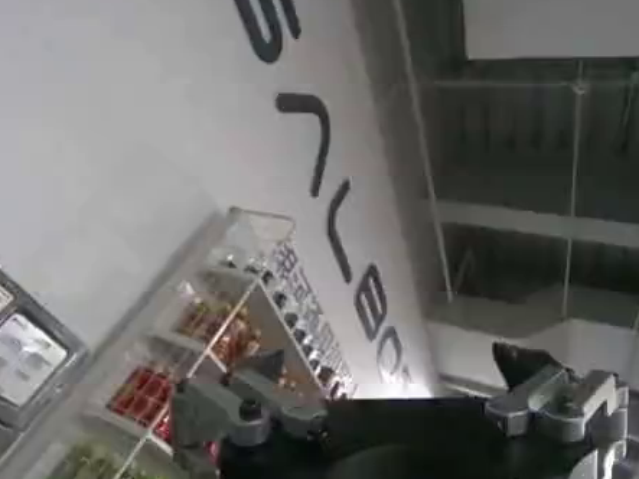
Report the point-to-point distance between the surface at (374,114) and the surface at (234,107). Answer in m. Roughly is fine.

Around 1.6 m.

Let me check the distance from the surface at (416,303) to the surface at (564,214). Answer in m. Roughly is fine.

Around 2.1 m.

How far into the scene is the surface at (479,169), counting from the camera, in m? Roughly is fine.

Around 4.8 m.

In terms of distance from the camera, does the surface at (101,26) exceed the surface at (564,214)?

No.

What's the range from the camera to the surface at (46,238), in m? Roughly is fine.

Around 1.7 m.

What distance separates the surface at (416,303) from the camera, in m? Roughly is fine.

Around 5.5 m.

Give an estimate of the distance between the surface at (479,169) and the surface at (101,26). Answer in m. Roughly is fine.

Around 3.9 m.

